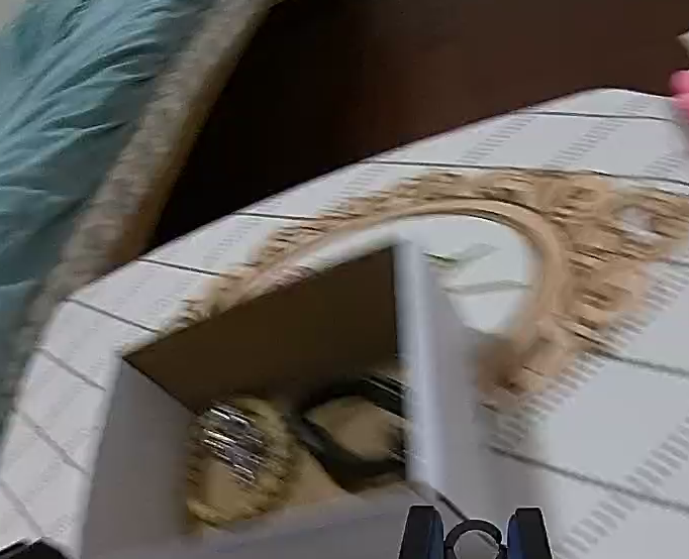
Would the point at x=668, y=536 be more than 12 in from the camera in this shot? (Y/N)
N
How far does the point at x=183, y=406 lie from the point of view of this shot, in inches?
14.0 in
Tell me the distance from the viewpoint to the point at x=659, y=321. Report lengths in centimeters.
25.3 cm
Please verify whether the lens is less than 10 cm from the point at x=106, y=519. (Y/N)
N
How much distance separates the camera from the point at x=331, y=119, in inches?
61.6 in
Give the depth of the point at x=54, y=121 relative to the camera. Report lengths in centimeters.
71.8 cm
